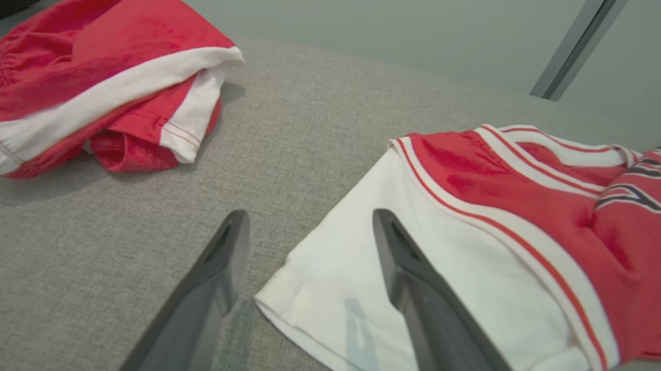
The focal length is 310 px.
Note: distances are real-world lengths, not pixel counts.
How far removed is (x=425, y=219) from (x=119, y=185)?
17.1 centimetres

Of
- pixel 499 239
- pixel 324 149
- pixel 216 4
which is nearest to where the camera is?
pixel 499 239

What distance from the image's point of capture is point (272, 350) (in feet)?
0.40

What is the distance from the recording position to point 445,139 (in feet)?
0.69

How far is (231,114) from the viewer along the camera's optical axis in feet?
0.76

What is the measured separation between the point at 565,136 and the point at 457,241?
206mm

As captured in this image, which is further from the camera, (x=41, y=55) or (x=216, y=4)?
(x=216, y=4)

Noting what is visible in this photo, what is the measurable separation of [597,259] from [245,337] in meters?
0.16

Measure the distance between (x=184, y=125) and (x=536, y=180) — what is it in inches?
8.52

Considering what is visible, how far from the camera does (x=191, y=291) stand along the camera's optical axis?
0.07 metres

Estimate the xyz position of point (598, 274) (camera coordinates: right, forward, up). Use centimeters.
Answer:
(11.7, 13.4, -3.9)

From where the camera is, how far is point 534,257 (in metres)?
0.14

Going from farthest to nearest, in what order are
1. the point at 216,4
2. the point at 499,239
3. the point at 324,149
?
the point at 216,4
the point at 324,149
the point at 499,239

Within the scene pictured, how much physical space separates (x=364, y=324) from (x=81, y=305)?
0.12 m

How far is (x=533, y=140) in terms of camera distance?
22.7cm

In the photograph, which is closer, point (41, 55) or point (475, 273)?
point (475, 273)

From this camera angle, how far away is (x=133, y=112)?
0.542ft

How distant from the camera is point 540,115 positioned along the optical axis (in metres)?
0.31

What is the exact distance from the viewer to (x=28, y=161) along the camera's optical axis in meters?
0.14

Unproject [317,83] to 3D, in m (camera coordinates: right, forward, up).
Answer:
(-0.012, 0.291, 0.094)

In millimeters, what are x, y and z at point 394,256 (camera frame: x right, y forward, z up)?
(17, 81, -19)

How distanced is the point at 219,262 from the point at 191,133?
0.13 metres
